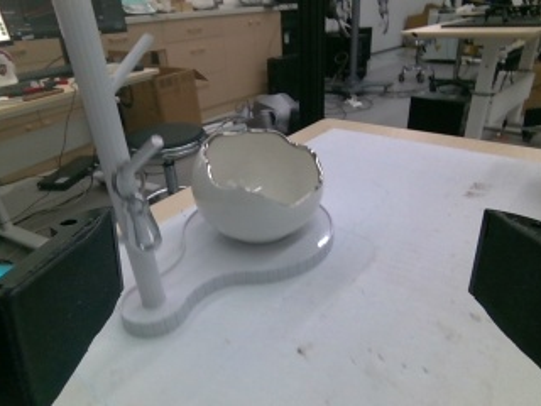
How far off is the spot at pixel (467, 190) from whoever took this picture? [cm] Its depth is about 49.3 centimeters.
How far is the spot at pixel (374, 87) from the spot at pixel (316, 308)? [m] Approximately 3.969 meters.
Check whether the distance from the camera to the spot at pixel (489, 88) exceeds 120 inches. no
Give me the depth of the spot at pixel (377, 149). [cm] Around 63.3 centimeters.
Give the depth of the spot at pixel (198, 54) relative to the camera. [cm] Looks like 284.9 centimeters.
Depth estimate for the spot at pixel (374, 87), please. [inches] Maybe 153.6 inches.
